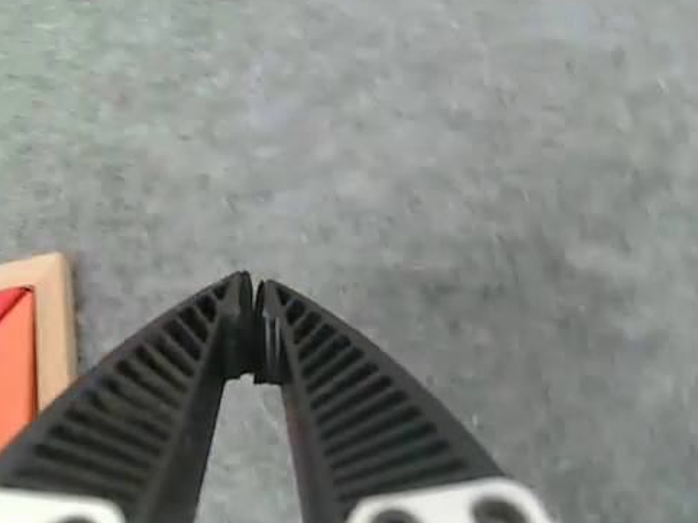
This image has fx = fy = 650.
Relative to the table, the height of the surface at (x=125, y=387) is 0.11m.
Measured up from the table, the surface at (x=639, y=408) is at 0.00m.
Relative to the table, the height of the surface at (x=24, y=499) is 0.13m.
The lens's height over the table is 0.21m.
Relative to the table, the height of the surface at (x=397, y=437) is 0.12m.
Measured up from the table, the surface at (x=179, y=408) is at 0.11m.
